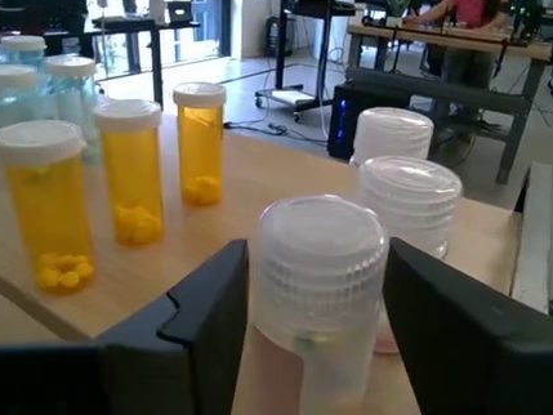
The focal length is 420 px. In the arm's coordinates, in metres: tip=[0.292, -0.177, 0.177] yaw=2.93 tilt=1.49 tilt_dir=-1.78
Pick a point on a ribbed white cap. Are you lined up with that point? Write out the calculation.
Ribbed white cap: pixel (34, 143)
Where the gripper would land if it went straight down: (309, 383)
Error right in the image ≈ -0.092 m
Error up in the image ≈ 0.036 m
Image right, in the arm's axes = (cos(yaw), sin(yaw)) = (cos(2.93), sin(2.93)) = (-0.978, 0.210)
Image up, in the arm's axes = (-sin(yaw), cos(yaw)) = (-0.210, -0.978)
Move = error right × image right + error up × image up = -0.092 × (-0.978, 0.210) + 0.036 × (-0.210, -0.978) = (0.082, -0.055) m
New position = tip + move = (0.292, -0.177) + (0.082, -0.055) = (0.374, -0.232) m
Length of the move = √(0.082² + (-0.055)²) = 0.099 m
Lined up (within 0.02 m)? 0.099 ≥ 0.02, so no
